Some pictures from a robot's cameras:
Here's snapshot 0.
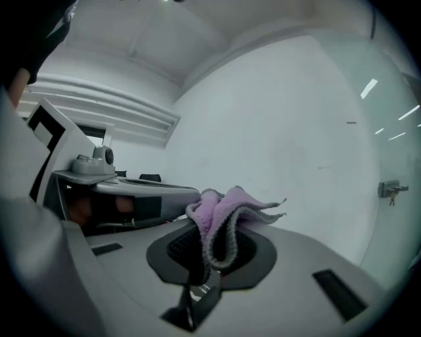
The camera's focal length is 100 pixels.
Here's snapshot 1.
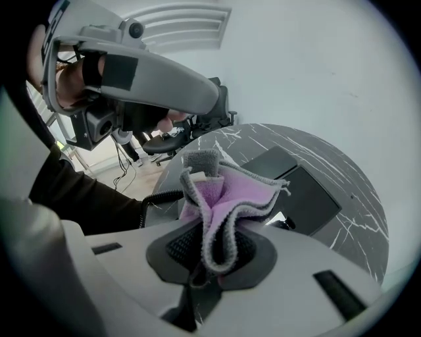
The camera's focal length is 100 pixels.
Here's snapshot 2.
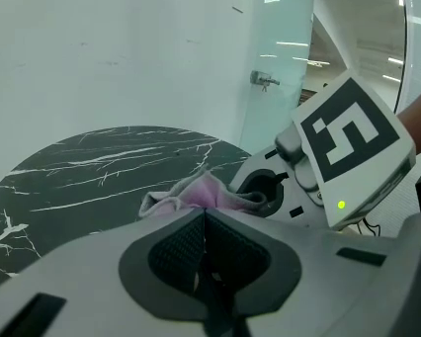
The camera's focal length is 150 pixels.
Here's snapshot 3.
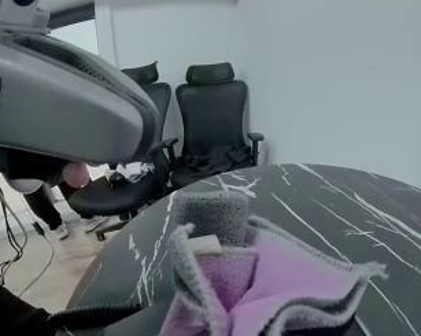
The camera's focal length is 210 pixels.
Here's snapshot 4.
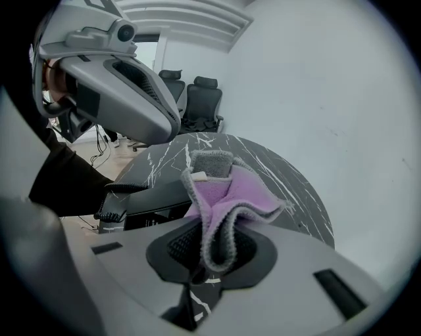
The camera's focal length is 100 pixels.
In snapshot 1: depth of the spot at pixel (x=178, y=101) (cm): 5.1
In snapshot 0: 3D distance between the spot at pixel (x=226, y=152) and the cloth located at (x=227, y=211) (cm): 83.3
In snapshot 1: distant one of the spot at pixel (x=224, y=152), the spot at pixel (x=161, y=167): spot at pixel (x=161, y=167)
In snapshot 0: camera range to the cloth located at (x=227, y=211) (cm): 7.9
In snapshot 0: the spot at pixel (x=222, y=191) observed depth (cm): 86.4
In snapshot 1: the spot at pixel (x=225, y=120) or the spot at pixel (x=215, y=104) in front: spot at pixel (x=215, y=104)
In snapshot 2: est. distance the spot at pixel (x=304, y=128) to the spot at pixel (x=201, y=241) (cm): 11.3
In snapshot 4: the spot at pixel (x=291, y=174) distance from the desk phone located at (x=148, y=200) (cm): 56.9
